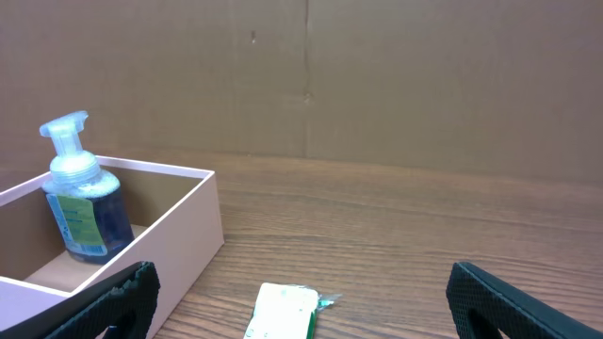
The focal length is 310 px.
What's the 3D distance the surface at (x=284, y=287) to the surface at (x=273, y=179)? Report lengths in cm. About 28.2 cm.
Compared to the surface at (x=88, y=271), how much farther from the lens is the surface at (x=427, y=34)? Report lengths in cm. About 16.0 cm.
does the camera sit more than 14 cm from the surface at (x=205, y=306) Yes.
